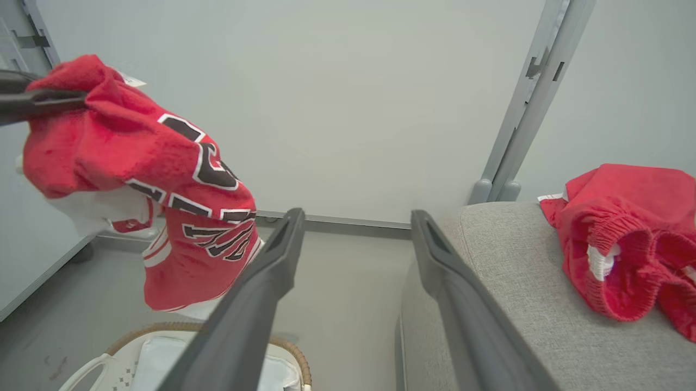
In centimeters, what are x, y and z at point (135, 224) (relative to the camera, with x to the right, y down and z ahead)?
(-16.0, 2.2, 19.7)

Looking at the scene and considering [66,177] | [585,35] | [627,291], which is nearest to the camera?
[66,177]

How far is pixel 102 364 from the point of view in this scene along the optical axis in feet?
1.141

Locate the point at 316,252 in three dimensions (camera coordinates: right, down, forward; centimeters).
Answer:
(-8.3, 15.5, 72.7)

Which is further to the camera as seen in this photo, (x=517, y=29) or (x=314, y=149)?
(x=314, y=149)

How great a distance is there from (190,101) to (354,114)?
36.3cm

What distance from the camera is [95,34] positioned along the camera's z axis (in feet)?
1.668

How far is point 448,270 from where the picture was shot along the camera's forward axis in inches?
3.08

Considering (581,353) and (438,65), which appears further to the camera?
(438,65)

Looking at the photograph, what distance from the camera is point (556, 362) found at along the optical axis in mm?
197

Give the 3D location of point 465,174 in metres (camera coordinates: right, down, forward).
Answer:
(0.280, -0.050, 0.633)

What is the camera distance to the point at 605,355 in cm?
19.1

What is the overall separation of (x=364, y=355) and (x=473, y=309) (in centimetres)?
53.1

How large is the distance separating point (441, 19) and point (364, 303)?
0.594m

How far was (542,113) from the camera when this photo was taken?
0.540 m

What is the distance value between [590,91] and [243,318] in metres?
0.713

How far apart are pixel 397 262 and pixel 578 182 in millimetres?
469

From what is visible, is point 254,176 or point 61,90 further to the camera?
point 254,176

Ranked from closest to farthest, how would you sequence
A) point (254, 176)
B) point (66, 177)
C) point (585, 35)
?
1. point (66, 177)
2. point (585, 35)
3. point (254, 176)

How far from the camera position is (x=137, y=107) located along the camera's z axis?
17.4 cm

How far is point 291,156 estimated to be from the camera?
0.639m

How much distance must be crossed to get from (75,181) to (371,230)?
2.301ft

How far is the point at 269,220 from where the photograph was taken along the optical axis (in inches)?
31.86
